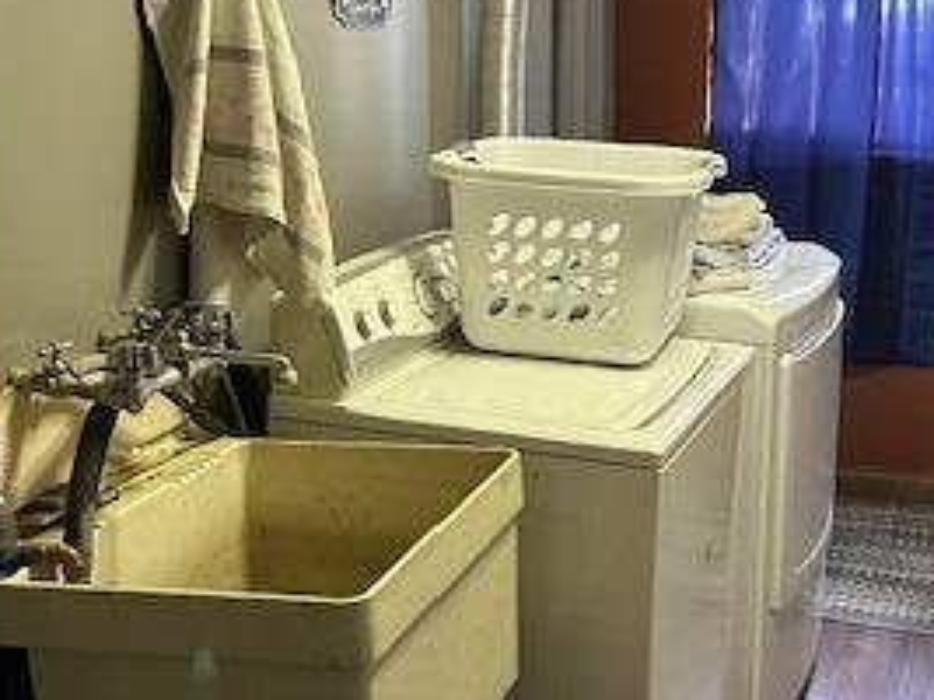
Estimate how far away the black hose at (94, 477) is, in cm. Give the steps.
Endpoints: (110, 402), (76, 576)
True size ≈ 21.4 cm
Size in the image = sqrt((110 - 76)^2 + (576 - 402)^2) = 177 px
Focal length ≈ 1510 px
Depth = focal length * true size / size in the image = 1510 * 21.4 / 177 = 182.6 cm
